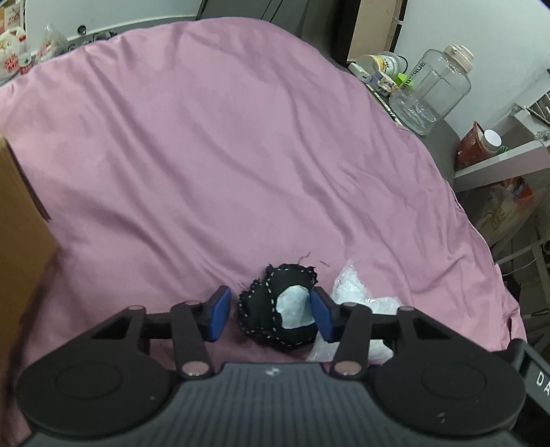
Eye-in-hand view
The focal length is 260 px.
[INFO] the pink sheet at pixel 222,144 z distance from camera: 19 cm.
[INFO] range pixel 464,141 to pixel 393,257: 54 cm.
